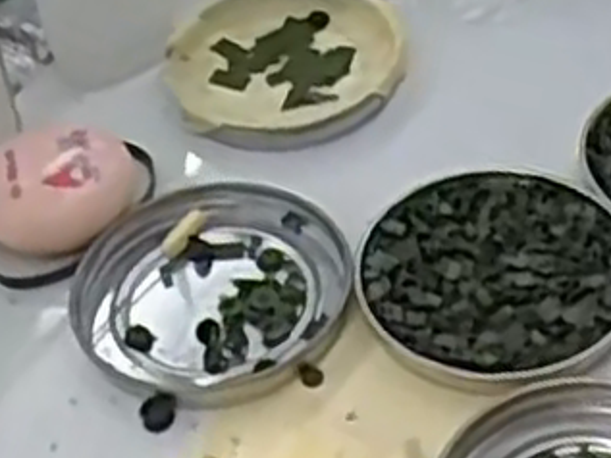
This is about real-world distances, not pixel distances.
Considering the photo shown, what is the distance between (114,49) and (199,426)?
0.545 ft

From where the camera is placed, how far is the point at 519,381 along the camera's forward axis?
1.151 feet

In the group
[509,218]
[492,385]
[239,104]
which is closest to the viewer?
[492,385]

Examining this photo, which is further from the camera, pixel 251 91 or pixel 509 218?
pixel 251 91

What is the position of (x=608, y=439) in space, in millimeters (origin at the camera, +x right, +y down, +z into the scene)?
(78, 54, 344)

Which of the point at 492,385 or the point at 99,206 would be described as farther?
the point at 99,206

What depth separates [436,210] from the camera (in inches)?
15.66

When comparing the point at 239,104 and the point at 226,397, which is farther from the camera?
the point at 239,104

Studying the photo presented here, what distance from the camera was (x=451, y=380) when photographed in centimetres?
35.7

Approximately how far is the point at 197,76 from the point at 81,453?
15.8 centimetres

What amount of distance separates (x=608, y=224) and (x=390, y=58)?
0.355 ft

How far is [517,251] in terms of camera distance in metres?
0.386

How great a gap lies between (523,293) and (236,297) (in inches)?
3.25

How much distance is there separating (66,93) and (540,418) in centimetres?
21.0

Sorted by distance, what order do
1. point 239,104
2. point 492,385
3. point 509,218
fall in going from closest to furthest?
point 492,385
point 509,218
point 239,104

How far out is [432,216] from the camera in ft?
1.298

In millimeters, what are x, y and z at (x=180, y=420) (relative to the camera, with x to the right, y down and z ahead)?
(-34, 52, 363)

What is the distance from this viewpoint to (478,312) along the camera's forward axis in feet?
1.212

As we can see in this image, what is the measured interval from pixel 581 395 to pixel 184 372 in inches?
4.29

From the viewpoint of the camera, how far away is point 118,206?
0.407m

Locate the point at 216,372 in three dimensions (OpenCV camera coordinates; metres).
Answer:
(-0.025, 0.040, 0.374)

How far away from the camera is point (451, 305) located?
372 mm

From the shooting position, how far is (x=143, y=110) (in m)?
0.468
